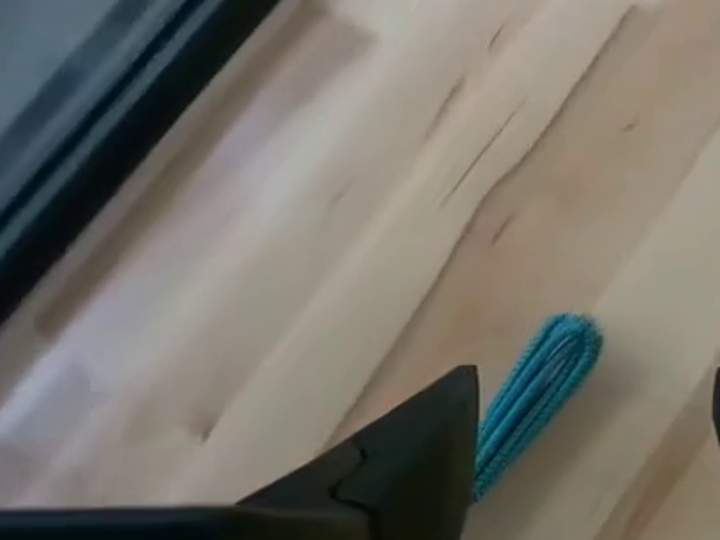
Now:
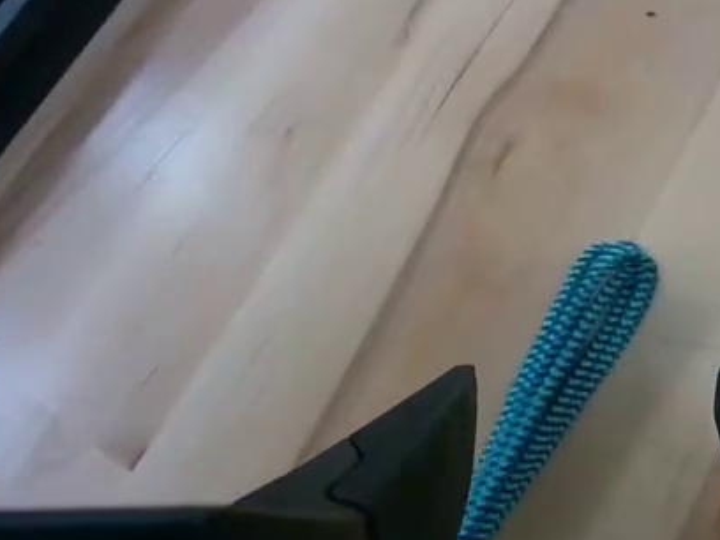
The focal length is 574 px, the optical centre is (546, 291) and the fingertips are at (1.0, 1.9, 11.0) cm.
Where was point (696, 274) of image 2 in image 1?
[637, 339]
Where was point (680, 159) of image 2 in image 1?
[637, 247]
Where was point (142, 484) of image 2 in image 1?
[208, 454]
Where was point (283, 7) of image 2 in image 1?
[339, 93]
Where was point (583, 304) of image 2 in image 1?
[543, 359]
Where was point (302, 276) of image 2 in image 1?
[340, 308]
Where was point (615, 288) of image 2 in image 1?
[566, 352]
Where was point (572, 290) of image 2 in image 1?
[537, 346]
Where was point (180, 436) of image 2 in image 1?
[240, 418]
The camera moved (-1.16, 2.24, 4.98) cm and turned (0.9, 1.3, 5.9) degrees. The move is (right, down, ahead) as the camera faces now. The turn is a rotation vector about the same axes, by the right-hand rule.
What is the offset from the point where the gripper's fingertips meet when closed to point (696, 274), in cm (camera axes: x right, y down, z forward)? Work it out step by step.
In image 1: (637, 339)
Lens distortion: small
With the camera's turn undone = (637, 339) rotated by (-0.9, -1.3, -5.9) degrees = (629, 339)
Shift in x = 629 - 696 = -67 px
Pixels from centre = 629 - 546 = 83 px
Depth = (focal length · move right - pixels from centre · move ahead) / shift = (574 · (-1.16) - 83 · 4.98) / (-67) = (-665.84 - 413.34) / (-67) = -1079.18 / (-67) = 16.1 cm
Right of the camera = (x - centre x) · depth / focal length = (696 - 546) · 16.1 / 574 = 4.2 cm
Down from the camera = (y - centre y) · depth / focal length = (274 - 291) · 16.1 / 574 = -0.5 cm
From the fingertips = (right, down, depth) - fingertips = (4.2, -0.5, 16.1) - (1.0, 1.9, 11.0) = (3.2, -2.4, 5.1) cm
Would the fingertips close on that exact spot? no
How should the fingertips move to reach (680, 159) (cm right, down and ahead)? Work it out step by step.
In image 1: (637, 247)
Lens distortion: small
With the camera's turn undone = (637, 247) rotated by (-0.9, -1.3, -5.9) degrees = (619, 248)
Shift in y = 248 - 159 = 89 px
Pixels from centre = 248 - 291 = -43 px
Depth = (focal length · move down - pixels from centre · move ahead) / shift = (574 · 2.24 - (-43) · 4.98) / 89 = (1285.76 - (-214.14)) / 89 = 1499.9 / 89 = 16.9 cm
Right of the camera = (x - centre x) · depth / focal length = (680 - 546) · 16.9 / 574 = 3.9 cm
Down from the camera = (y - centre y) · depth / focal length = (159 - 291) · 16.9 / 574 = -3.9 cm
From the fingertips = (right, down, depth) - fingertips = (3.9, -3.9, 16.9) - (1.0, 1.9, 11.0) = (2.9, -5.8, 5.9) cm
Would the fingertips close on that exact spot? no
